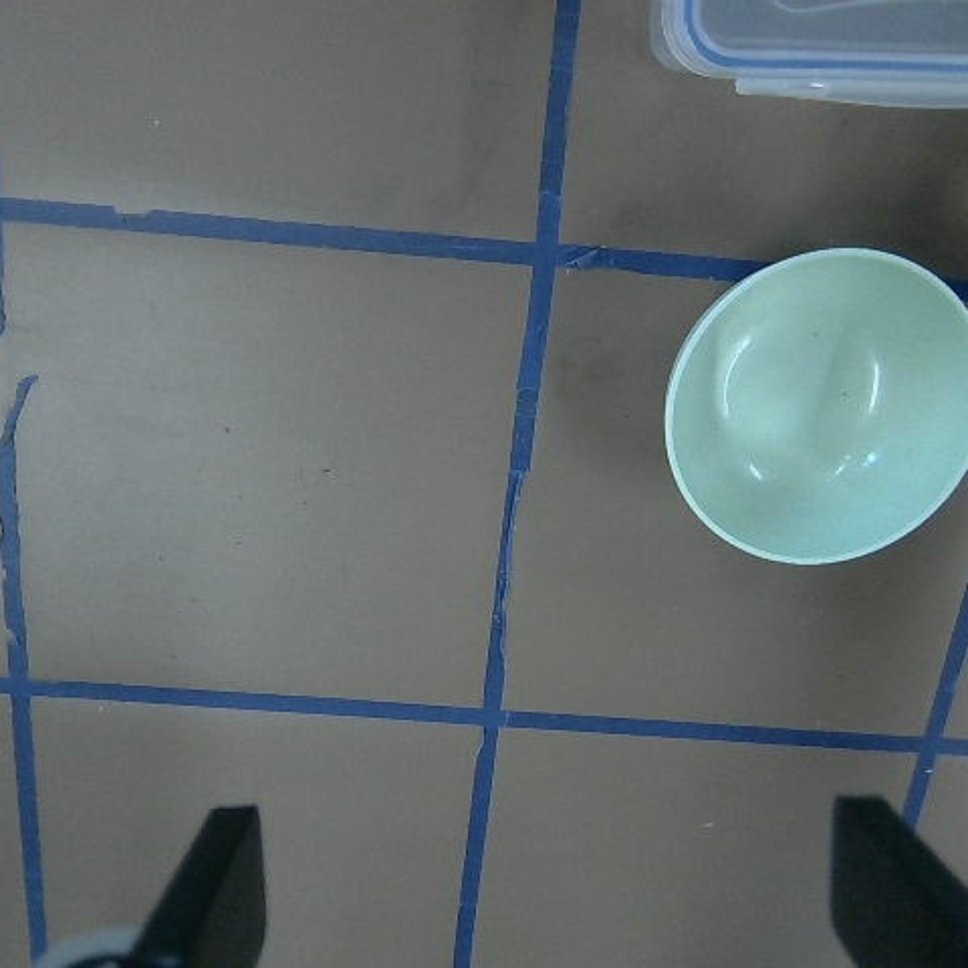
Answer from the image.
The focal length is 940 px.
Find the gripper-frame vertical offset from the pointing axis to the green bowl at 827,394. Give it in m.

Shift 0.068 m up.

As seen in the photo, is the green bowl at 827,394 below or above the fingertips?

The green bowl at 827,394 appears above the fingertips in the photo.

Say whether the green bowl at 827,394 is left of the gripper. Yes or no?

no

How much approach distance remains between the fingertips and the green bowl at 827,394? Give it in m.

Something like 0.289 m.

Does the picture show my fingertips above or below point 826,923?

In the picture, the fingertips are above point 826,923.

